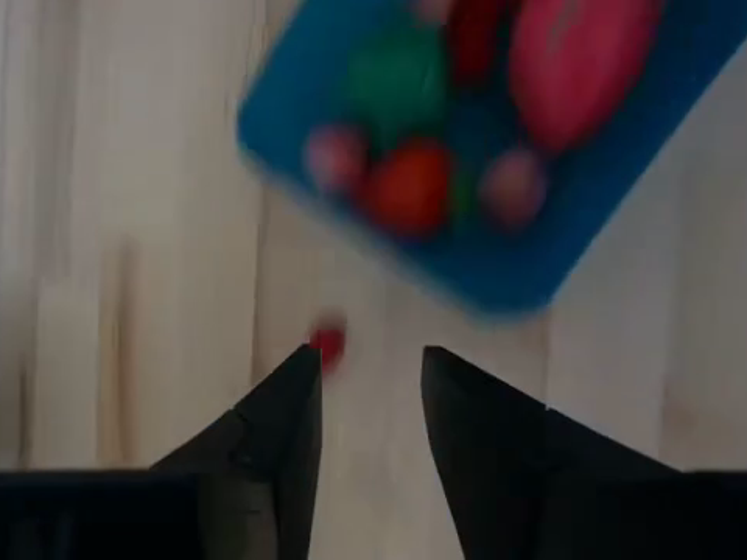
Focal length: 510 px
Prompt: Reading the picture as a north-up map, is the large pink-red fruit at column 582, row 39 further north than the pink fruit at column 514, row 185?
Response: yes

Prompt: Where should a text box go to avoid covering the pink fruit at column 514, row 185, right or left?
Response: left

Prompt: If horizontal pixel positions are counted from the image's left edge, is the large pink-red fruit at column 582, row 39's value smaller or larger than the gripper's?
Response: larger

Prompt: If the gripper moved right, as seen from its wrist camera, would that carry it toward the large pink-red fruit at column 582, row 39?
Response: yes

